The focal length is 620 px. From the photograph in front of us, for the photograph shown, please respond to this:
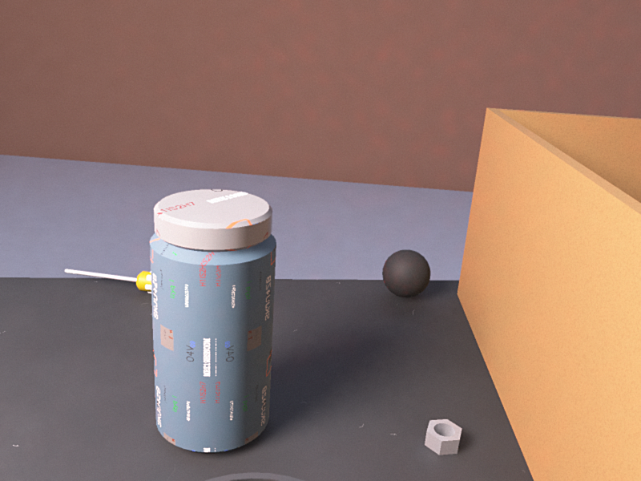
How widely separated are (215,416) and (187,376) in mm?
28

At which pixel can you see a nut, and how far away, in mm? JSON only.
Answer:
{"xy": [443, 437], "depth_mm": 363}

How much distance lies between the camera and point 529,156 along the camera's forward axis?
396 mm

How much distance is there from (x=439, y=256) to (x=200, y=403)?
226.7 cm

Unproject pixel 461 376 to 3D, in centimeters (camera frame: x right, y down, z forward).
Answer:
(10.0, 9.7, 44.3)

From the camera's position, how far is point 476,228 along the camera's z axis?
519mm

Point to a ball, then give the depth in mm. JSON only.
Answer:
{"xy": [406, 273], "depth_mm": 534}

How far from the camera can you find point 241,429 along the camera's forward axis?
0.346 meters

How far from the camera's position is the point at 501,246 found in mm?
443

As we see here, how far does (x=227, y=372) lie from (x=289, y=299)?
21.4 cm

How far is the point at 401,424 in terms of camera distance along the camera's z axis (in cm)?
38.8

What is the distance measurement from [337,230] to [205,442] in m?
2.408

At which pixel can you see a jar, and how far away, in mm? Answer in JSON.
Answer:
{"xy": [212, 317], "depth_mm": 314}

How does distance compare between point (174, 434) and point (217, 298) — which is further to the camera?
point (174, 434)

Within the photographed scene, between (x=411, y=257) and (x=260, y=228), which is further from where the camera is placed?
(x=411, y=257)

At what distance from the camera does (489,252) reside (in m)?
0.472

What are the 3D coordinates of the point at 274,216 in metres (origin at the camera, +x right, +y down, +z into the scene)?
(-0.212, -0.109, 2.857)

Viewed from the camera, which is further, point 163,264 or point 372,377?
point 372,377

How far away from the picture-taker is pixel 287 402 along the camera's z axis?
40.1cm

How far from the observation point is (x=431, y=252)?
256.0 centimetres
